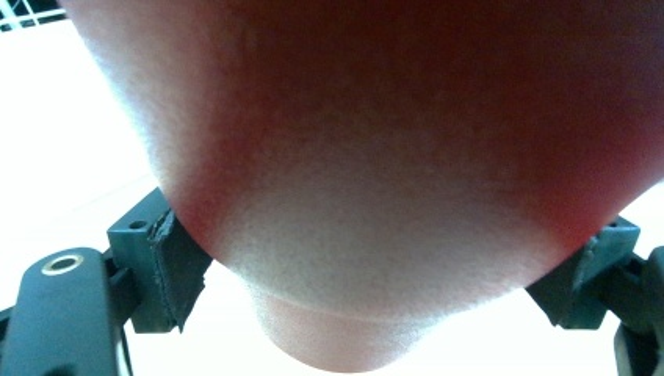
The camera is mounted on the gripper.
What's the difference between how far the surface at [16, 66] is and how far the surface at [75, 348] is from the camera? [metres] Leave out the unit.
0.275
What's the difference between how far the surface at [91, 82] is and how far the surface at [130, 226] is from the camera? [metres] Leave out the unit.
0.249
Can you estimate how far the surface at [130, 226] is from the surface at [75, 348]? [metres] Leave out the unit.
0.026
The surface at [91, 82] from the surface at [137, 307], distance? [metres] Leave out the unit.
0.333
Between the surface at [16, 66] and the surface at [55, 304], what's the distance? [metres] Leave out the unit.
0.395
does the surface at [55, 304] sit further than 0.12 metres away from the lens
(yes/no)
No
More than 0.058 metres between the camera and the surface at [137, 307]? (yes/no)
Yes
